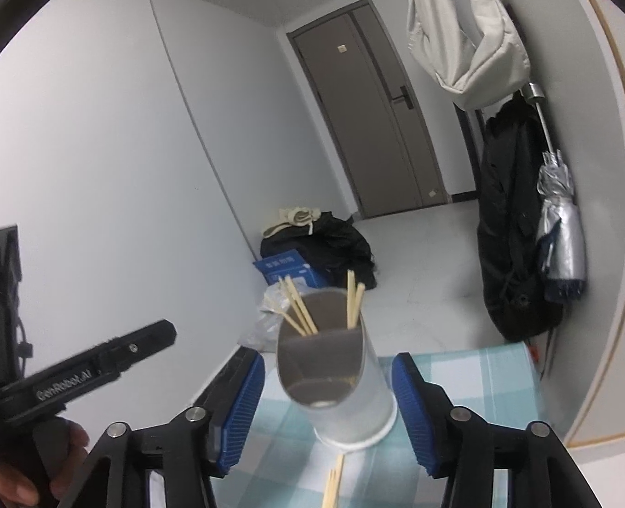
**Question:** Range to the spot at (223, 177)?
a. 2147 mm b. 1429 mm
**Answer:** b

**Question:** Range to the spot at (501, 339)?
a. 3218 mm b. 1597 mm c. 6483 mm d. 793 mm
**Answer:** d

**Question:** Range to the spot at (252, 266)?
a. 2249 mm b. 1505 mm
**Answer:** b

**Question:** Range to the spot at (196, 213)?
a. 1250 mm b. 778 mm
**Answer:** a

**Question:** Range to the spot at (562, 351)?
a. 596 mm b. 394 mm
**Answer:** b

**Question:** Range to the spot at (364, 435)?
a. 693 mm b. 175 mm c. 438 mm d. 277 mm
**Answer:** d

